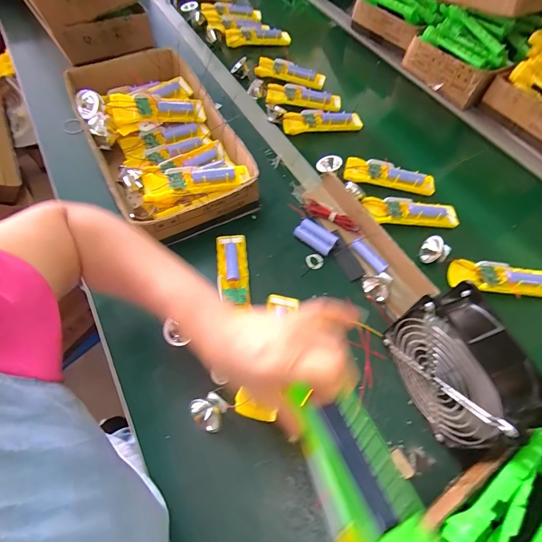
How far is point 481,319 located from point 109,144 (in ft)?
2.012

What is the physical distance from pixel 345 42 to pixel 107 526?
1161 mm

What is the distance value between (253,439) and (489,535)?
9.43 inches

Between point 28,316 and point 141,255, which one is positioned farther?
point 141,255

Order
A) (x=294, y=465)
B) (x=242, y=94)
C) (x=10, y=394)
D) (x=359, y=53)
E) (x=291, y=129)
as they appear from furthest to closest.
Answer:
(x=359, y=53) → (x=242, y=94) → (x=291, y=129) → (x=294, y=465) → (x=10, y=394)

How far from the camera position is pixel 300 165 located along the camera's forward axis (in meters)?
0.630

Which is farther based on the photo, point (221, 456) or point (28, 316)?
point (221, 456)

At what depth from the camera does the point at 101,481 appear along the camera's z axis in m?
0.232

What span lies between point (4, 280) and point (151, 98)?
0.482 meters

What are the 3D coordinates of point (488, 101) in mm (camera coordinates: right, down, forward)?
(473, -368, 712)

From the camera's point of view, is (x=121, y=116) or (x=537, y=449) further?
(x=121, y=116)

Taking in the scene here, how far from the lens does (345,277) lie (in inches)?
19.91

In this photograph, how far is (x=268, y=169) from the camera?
2.076 ft

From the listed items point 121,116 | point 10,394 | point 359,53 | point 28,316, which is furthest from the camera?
point 359,53

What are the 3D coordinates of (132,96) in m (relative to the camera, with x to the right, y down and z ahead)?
(-0.239, -0.300, 0.563)

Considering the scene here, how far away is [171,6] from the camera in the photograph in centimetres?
100.6

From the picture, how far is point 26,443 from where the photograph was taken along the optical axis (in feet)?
0.632

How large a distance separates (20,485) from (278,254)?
401mm

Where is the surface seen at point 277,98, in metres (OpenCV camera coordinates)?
(0.015, -0.384, 0.730)

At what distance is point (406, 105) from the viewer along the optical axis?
32.49 inches

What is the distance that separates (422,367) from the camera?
37.5 cm

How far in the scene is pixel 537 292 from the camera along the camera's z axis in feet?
1.643

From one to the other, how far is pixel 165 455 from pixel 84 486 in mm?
176
